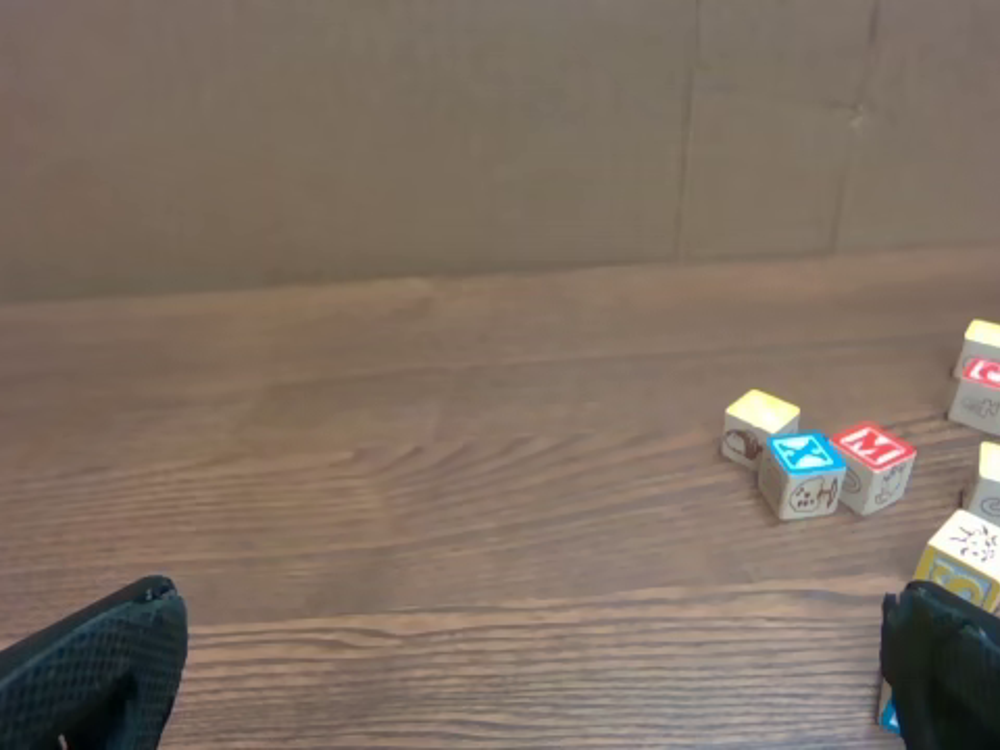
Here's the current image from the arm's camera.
the block located at (976,555) lateral position vs fingertips = right 18.2 cm
the block located at (976,555) camera distance = 27.5 cm
